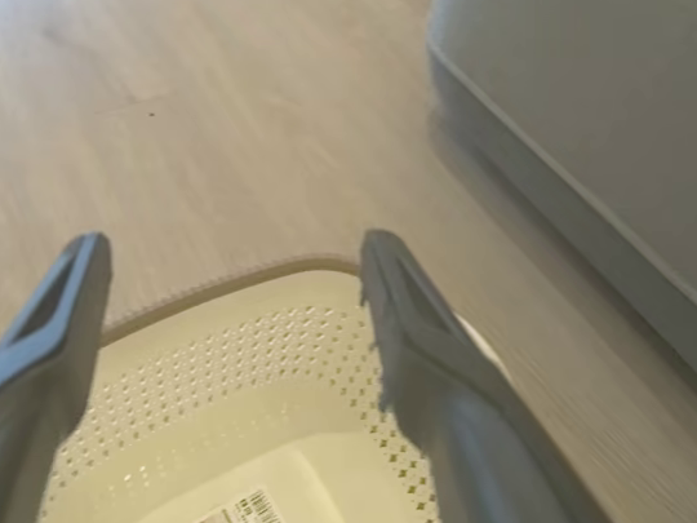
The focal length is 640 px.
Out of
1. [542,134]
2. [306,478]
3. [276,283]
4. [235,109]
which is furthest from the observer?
[235,109]

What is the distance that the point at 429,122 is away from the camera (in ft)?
2.507

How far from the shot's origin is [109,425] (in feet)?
1.421

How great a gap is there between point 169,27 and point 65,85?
168 mm

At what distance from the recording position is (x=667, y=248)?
0.524m

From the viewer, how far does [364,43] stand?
827 millimetres

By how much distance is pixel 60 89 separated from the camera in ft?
2.219

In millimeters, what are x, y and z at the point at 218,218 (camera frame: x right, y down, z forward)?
(-132, -42, 625)

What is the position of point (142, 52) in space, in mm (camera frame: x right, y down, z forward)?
(-258, -260, 738)

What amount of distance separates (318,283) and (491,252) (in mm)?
281

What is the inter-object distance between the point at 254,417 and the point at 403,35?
56.9 cm

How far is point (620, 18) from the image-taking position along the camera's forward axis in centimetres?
48.1

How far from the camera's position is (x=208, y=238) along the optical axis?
2.001ft

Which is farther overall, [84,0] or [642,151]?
[84,0]

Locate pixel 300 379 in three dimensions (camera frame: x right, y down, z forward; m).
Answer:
(-0.042, 0.094, 0.525)

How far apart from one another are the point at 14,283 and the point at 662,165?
1.777 ft

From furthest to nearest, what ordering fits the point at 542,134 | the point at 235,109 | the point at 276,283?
the point at 235,109 > the point at 542,134 > the point at 276,283

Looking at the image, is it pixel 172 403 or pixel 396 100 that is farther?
pixel 396 100

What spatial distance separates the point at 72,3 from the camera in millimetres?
764

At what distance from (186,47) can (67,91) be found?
16.3cm

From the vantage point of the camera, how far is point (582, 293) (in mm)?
666

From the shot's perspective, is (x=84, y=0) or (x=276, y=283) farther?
(x=84, y=0)

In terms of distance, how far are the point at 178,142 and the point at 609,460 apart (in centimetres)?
49.9
